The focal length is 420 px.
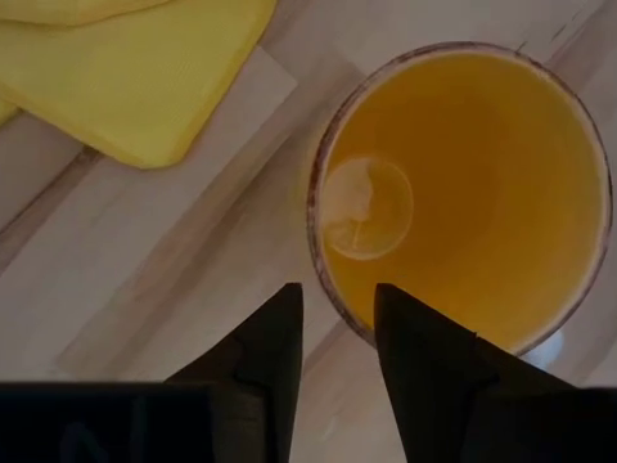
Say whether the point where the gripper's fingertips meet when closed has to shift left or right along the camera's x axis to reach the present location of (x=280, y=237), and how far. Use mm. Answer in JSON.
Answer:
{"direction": "left", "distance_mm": 23}

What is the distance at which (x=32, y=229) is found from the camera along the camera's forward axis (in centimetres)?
18.1

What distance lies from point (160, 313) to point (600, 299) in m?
0.239

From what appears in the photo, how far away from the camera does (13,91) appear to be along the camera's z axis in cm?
16.6

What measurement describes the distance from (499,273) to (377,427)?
122 mm

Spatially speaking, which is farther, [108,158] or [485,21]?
[485,21]

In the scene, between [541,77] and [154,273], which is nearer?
[541,77]

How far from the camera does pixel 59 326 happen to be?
0.609 ft

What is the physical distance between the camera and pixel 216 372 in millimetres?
62

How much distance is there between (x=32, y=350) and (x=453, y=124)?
0.199 metres

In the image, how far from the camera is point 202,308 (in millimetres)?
196

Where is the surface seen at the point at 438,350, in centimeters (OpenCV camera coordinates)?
(2.2, 2.0, 7.0)

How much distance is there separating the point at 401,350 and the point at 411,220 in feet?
0.342

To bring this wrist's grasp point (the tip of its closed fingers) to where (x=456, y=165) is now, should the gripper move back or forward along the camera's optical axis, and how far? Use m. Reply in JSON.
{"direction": "forward", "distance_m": 0.042}

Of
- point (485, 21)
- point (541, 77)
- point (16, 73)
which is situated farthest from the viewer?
point (485, 21)

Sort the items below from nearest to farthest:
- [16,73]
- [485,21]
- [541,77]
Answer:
1. [541,77]
2. [16,73]
3. [485,21]

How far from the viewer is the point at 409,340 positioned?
3.14 inches

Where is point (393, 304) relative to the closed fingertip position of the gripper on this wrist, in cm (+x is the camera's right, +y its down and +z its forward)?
(0.9, -0.4, -1.7)

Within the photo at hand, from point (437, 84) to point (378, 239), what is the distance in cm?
8.0

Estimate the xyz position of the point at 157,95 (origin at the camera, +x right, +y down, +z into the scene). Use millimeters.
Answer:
(-64, -57, 176)

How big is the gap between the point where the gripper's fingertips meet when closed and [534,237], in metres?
0.067

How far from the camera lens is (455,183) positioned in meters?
0.156

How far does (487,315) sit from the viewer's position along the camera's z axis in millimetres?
129

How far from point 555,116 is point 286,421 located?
0.340 ft

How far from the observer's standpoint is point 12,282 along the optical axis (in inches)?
7.12

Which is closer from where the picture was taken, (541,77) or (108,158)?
(541,77)

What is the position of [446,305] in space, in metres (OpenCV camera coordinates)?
(0.047, 0.025, 0.140)
